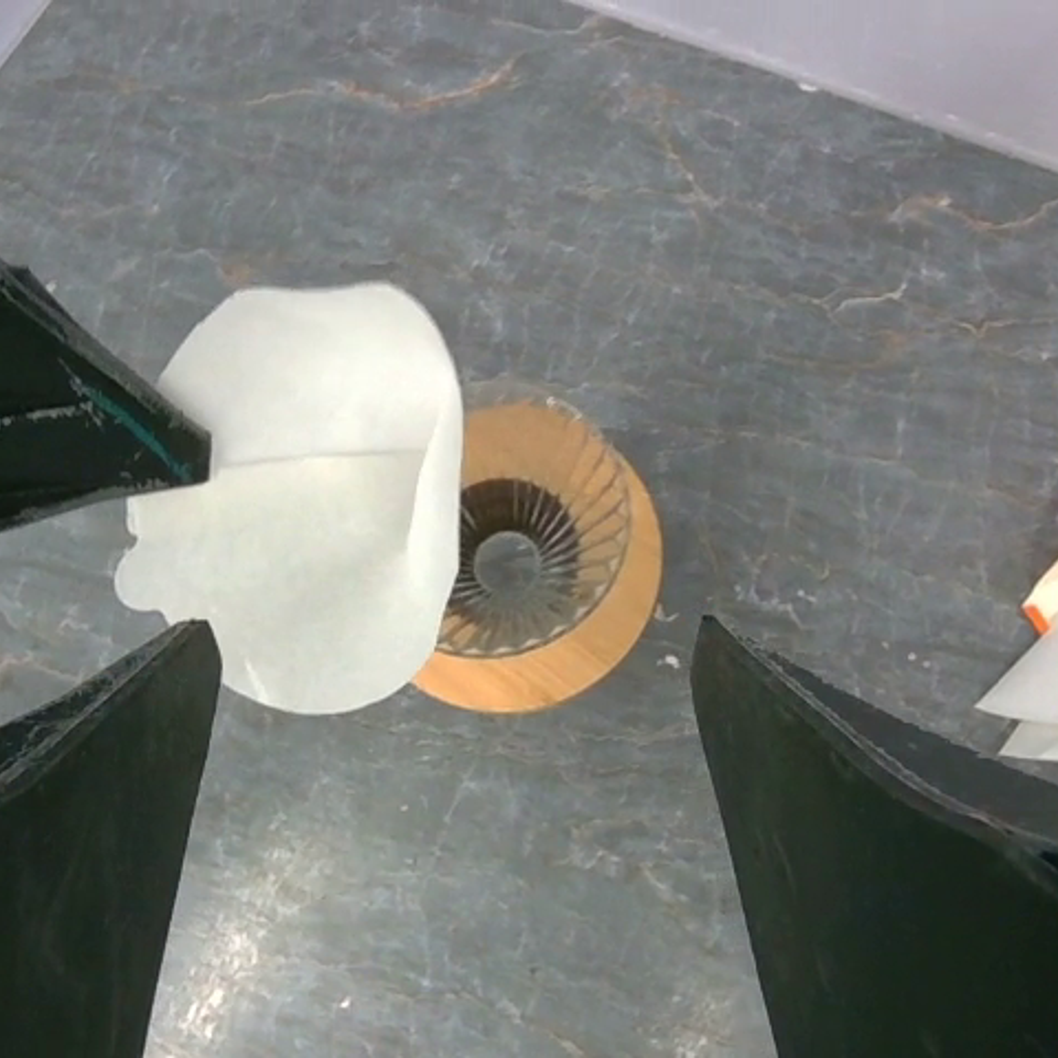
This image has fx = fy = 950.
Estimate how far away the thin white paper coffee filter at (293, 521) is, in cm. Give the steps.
True size ≈ 10.6 cm
Endpoints: (265, 704), (330, 288)
Size in the image = sqrt((330 - 265)^2 + (704 - 288)^2) = 421 px
Distance = focal length * true size / size in the image = 950 * 10.6 / 421 = 23.9 cm
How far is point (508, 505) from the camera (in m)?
0.38
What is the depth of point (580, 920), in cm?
46.0
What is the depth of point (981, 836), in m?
0.07
